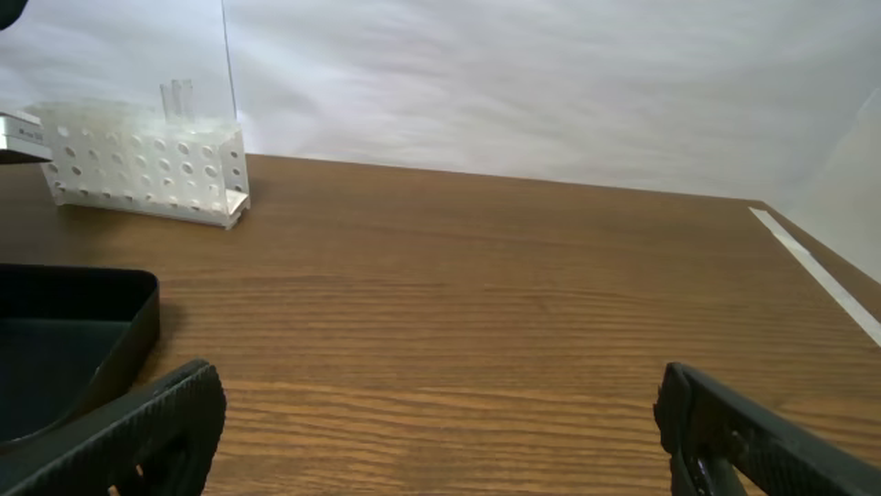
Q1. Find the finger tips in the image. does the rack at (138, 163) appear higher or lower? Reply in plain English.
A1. In the image, the rack at (138, 163) appears higher than the finger tips.

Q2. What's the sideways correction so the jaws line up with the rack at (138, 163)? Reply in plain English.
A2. The left/right gap between the gripper fingers and the rack at (138, 163) measures 301 mm to the left.

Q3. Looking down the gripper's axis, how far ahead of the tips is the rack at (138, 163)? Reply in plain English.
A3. Only counting the approach direction, the rack at (138, 163) is forward of the fingertip plane by 305 mm.

